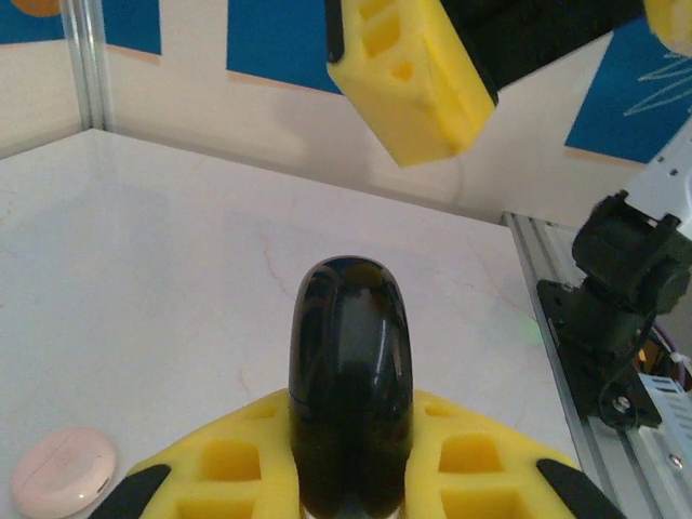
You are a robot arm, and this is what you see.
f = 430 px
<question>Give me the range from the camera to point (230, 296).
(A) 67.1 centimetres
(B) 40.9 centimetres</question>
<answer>(B) 40.9 centimetres</answer>
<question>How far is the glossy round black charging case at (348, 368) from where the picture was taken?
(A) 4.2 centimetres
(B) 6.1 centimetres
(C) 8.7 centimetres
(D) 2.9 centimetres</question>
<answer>(B) 6.1 centimetres</answer>
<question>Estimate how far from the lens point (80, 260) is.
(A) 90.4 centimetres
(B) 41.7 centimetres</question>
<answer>(B) 41.7 centimetres</answer>
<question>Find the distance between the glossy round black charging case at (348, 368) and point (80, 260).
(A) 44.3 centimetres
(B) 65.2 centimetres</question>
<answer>(A) 44.3 centimetres</answer>
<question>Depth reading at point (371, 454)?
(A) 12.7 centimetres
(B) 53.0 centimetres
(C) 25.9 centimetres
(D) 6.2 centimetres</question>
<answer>(D) 6.2 centimetres</answer>
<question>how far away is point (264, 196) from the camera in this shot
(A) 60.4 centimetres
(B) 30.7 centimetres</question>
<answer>(A) 60.4 centimetres</answer>
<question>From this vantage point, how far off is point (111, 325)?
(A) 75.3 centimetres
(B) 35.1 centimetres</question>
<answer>(B) 35.1 centimetres</answer>
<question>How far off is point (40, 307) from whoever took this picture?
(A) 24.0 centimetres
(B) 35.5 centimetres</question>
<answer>(B) 35.5 centimetres</answer>
